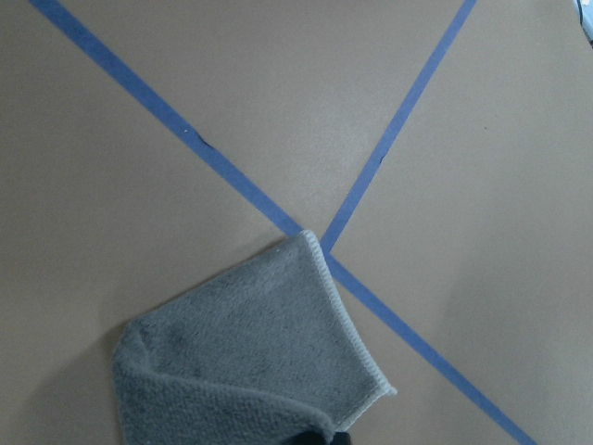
The offset in depth of the spot at 486,35 relative to the spot at 106,336 is 17 centimetres.
Of the spot at 365,75 and the spot at 483,145, the one with the larger depth is the spot at 483,145.
Measured from the camera, the spot at 452,54 is 35 centimetres away.
When the spot at 565,253 and the spot at 445,283 are compared by distance to the camera, the closer is the spot at 445,283.
Measured in 3D, the distance from the spot at 452,54 to the spot at 106,336 is 32 centimetres.
